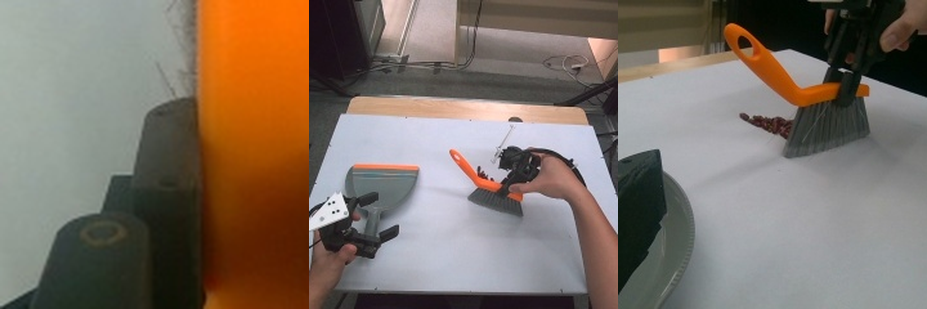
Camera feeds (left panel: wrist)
Input: What's the range from the camera to the orange brush at (x=264, y=101)? Roughly is fine. Spell it out.
Output: Nine centimetres.
Input: What's the range from the camera to pixel (x=63, y=47)? Roughly is fine. Spell it out.
Output: Seventeen centimetres.
Input: What's the range from the camera to pixel (x=176, y=171)? Roughly is fine. Spell it out.
Output: Eight centimetres.
Input: What's the range from the camera to pixel (x=258, y=276)? Roughly is fine. Spell it out.
Output: Nine centimetres.
Input: What's the range from the camera to pixel (x=73, y=176)? Roughly is fine. Spell it out.
Output: Seventeen centimetres.
